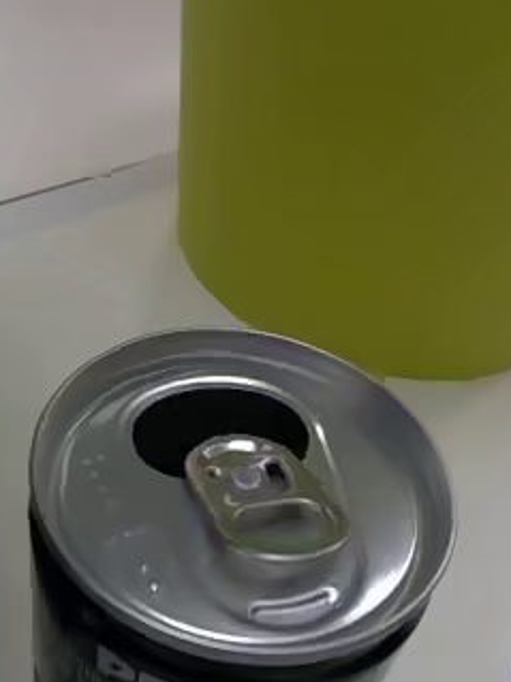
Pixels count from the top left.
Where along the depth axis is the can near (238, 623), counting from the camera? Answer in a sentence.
From the lens, the can near (238, 623) is about 3.4 inches away.

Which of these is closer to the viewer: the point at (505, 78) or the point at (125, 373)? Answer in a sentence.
Comparing how far the point at (505, 78) and the point at (125, 373) are from the camera, the nearer is the point at (125, 373).

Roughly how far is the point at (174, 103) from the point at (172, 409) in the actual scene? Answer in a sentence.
distance from the point at (174, 103) to the point at (172, 409) is roughly 12.8 inches

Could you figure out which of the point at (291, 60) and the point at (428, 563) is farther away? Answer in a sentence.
Checking the point at (291, 60) against the point at (428, 563), the farther from the camera turns out to be the point at (291, 60).

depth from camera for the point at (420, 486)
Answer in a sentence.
The distance between the lens and the point at (420, 486) is 4.2 inches.

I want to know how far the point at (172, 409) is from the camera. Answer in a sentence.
The point at (172, 409) appears at a camera distance of 4.4 inches.

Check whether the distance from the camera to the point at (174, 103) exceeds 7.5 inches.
yes

